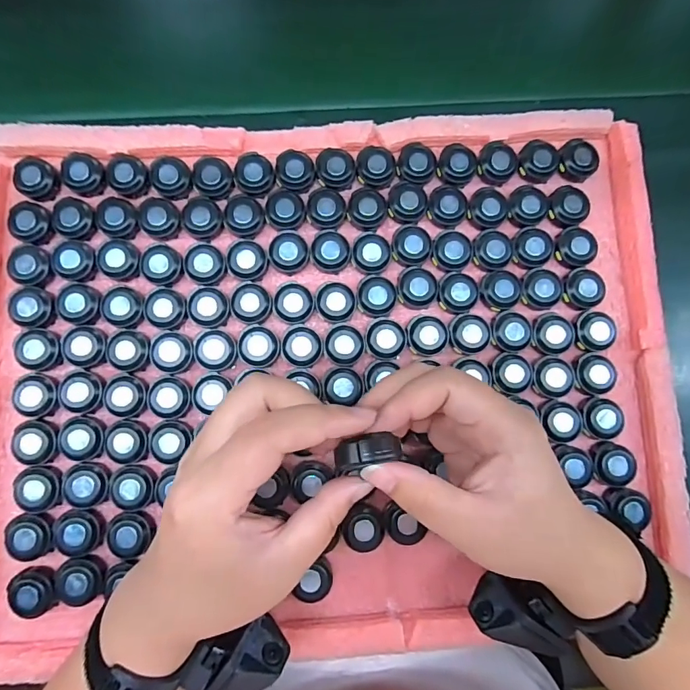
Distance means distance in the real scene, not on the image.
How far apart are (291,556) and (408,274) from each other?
20.5 centimetres

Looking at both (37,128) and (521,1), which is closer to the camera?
(37,128)

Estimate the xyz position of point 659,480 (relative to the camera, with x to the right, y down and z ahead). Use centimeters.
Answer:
(22.1, 9.5, 30.4)

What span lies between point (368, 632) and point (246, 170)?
1.090 ft

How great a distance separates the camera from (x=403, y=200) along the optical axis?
320mm

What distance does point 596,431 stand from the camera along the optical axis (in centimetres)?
30.7

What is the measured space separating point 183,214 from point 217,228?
0.03 metres

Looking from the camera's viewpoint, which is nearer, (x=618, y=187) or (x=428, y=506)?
(x=428, y=506)

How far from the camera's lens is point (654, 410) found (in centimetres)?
30.9

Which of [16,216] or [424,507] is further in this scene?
[16,216]

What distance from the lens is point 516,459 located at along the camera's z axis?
181 millimetres

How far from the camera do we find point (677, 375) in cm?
34.2

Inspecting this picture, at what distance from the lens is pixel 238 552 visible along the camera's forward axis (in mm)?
171

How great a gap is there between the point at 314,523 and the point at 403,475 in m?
0.04

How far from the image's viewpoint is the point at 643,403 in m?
0.32

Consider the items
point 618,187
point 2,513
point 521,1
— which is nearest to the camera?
point 2,513

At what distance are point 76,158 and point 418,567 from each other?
0.38 m

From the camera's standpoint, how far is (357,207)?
31.9 cm

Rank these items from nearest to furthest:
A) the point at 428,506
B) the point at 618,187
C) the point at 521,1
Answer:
1. the point at 428,506
2. the point at 618,187
3. the point at 521,1

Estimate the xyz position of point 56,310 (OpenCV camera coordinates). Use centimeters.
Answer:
(-20.4, -2.4, 30.6)

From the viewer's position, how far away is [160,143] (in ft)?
1.05

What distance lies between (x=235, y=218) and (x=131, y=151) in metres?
0.09

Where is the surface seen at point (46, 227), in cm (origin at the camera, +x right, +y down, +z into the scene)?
(-21.6, -8.5, 31.3)
